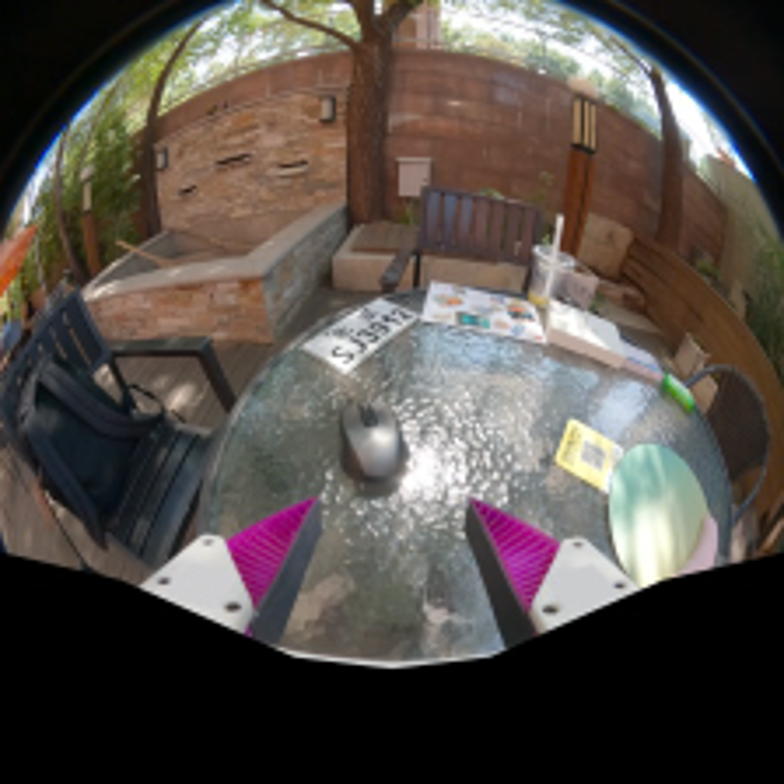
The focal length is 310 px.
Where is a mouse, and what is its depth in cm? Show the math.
Location: (372, 446)
Edge pixels: (344, 442), (404, 442)
Size in the image = 404 − 344 = 60 px
True size ≈ 5.3 cm
Distance = focal length × true size / size in the image = 310 × 5.3 / 60 = 27.4 cm
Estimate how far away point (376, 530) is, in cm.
24.0
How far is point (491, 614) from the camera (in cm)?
18.4
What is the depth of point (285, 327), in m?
1.736
